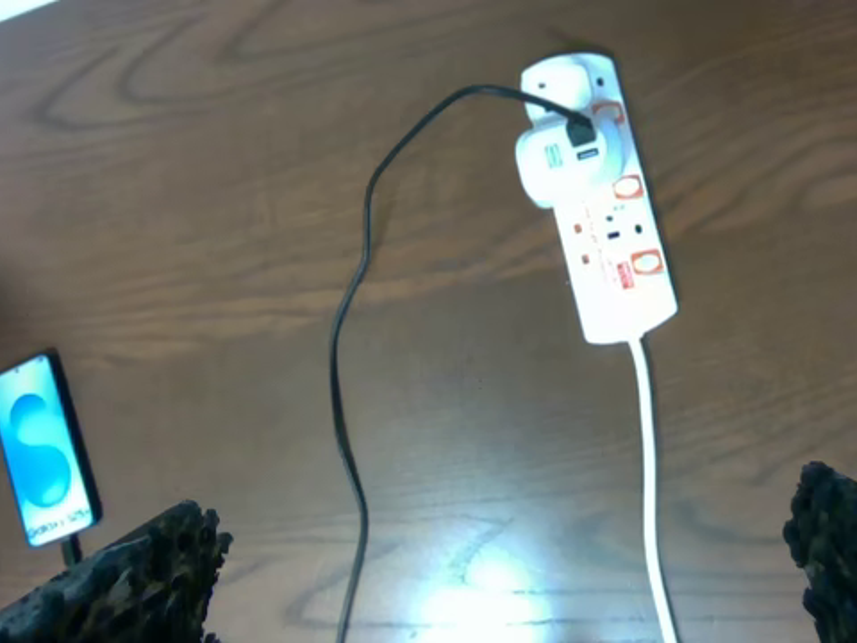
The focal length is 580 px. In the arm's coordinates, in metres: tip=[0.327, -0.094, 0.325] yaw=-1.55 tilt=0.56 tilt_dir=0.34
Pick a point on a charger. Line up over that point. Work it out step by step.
Charger: at (572, 163)
Spot straight below the gripper: (568, 411)
Gap right in the image ≈ 0.006 m
Gap up in the image ≈ 0.162 m
Image right, in the arm's axes = (cos(yaw), sin(yaw)) = (cos(-1.55), sin(-1.55)) = (0.021, -1.000)
Image up, in the arm's axes = (-sin(yaw), cos(yaw)) = (1.000, 0.021)
Move = gap right × image right + gap up × image up = 0.006 × (0.021, -1.000) + 0.162 × (1.000, 0.021) = (0.162, -0.003) m
Goal = tip + move = (0.327, -0.094) + (0.162, -0.003) = (0.489, -0.097) m
Distance to move = √(0.162² + (-0.003)²) = 0.162 m
Lined up already (within 0.02 m)? 0.162 ≥ 0.02, so no
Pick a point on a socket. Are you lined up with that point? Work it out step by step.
Socket: at (602, 204)
Spot straight below the gripper: (568, 411)
Gap right in the image ≈ 0.025 m
Gap up in the image ≈ 0.144 m
Image right, in the arm's axes = (cos(yaw), sin(yaw)) = (cos(-1.55), sin(-1.55)) = (0.021, -1.000)
Image up, in the arm's axes = (-sin(yaw), cos(yaw)) = (1.000, 0.021)
Move = gap right × image right + gap up × image up = 0.025 × (0.021, -1.000) + 0.144 × (1.000, 0.021) = (0.145, -0.022) m
Goal = tip + move = (0.327, -0.094) + (0.145, -0.022) = (0.472, -0.116) m
Distance to move = √(0.145² + (-0.022)²) = 0.147 m
Lined up (within 0.02 m)? 0.147 ≥ 0.02, so no
